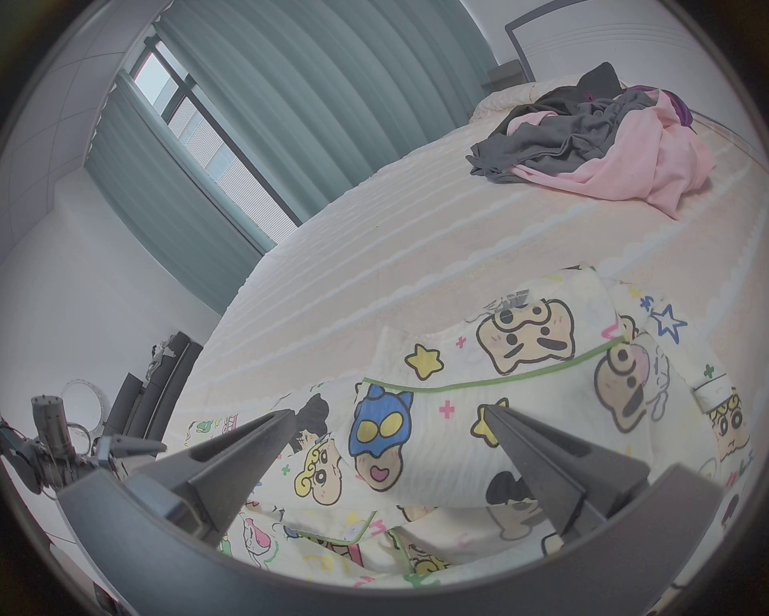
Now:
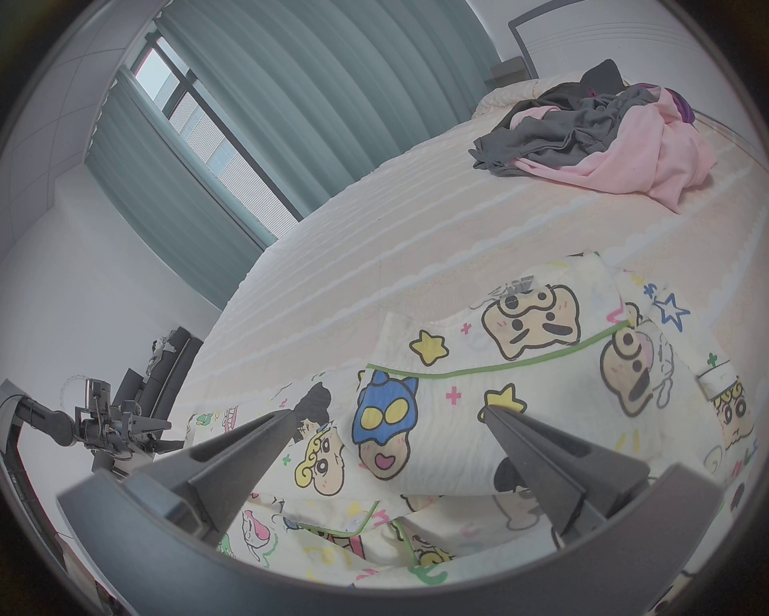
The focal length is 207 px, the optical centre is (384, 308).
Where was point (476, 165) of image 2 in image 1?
[473, 171]
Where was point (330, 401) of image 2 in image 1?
[328, 412]
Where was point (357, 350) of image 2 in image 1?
[355, 361]
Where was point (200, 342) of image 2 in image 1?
[199, 347]
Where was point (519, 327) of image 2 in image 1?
[514, 342]
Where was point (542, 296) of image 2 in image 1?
[537, 310]
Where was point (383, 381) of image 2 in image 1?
[378, 395]
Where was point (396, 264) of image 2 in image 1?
[393, 274]
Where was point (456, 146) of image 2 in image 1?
[454, 152]
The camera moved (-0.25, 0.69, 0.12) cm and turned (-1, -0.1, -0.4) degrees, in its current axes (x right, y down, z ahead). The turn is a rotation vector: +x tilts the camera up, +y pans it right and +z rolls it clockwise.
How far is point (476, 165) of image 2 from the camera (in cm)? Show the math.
In image 1: (473, 171)
Lens distortion: too large to triangulate
Estimated depth ~ 31.7 cm
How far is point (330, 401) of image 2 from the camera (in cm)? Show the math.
In image 1: (328, 412)
Lens distortion: too large to triangulate
Estimated depth ~ 14.3 cm
